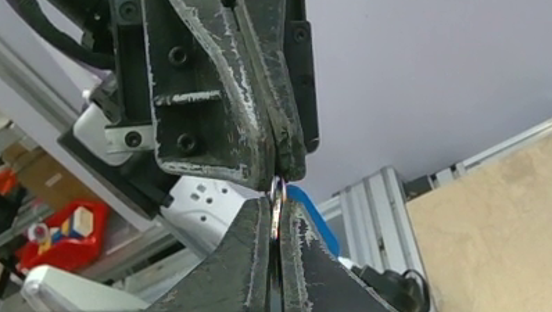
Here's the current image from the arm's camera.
What's the z-distance of the point at 530,119 from the camera (mm)? A rough figure will do. 815 mm
For this image, determine the depth of the point at 142,72. Measure in mm. A rough figure will do. 222 mm
I want to know how far the point at 463,308 is from the camera. Measure in mm. A rough figure will do. 662 mm
Along the viewing direction, how far away is the point at 332,117 (mm)? A rough figure will do. 827 mm
